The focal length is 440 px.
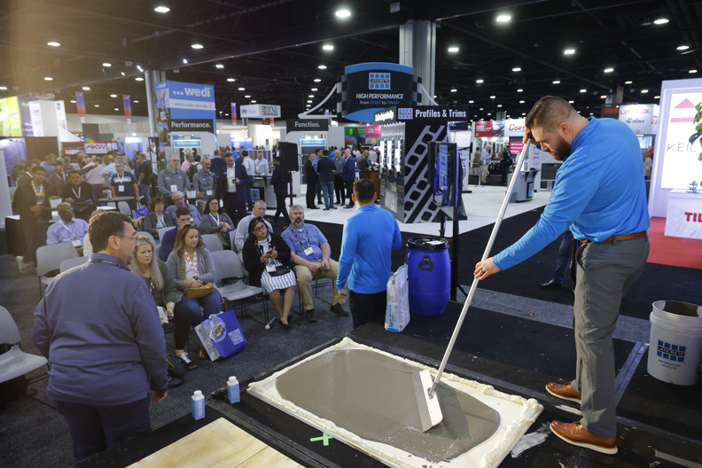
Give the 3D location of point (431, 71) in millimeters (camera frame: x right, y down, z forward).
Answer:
(1881, -3803, 10346)

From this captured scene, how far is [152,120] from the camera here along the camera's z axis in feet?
52.3

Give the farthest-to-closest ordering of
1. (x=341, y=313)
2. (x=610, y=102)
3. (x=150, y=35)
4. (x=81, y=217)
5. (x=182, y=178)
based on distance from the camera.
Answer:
(x=610, y=102)
(x=150, y=35)
(x=182, y=178)
(x=81, y=217)
(x=341, y=313)

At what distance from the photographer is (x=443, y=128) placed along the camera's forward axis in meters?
9.83

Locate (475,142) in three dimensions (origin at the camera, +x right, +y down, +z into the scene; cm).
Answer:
(695, -511, 2455)

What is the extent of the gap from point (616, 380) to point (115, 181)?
8989mm

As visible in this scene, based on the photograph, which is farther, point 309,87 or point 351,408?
point 309,87

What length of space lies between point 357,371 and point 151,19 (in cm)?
1196

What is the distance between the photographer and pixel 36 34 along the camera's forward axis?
42.2 feet

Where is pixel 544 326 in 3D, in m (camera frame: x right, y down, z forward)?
(1.60, 0.77, 3.61)

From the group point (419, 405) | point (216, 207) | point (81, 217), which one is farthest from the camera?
point (81, 217)

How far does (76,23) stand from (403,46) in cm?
903

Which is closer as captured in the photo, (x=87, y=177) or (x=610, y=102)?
(x=87, y=177)

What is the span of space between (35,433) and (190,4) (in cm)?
1048

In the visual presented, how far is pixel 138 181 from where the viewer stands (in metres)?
10.8

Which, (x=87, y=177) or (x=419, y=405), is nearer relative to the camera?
(x=419, y=405)

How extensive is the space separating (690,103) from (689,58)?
9.89 metres

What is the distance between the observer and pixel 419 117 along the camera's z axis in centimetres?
948

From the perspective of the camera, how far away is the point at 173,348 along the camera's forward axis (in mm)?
3983

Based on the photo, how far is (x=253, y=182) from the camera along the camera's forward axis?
10.9 m

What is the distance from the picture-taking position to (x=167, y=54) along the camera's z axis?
15015 mm

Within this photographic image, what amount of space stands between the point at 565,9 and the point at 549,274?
8052 millimetres

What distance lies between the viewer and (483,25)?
12.0 meters
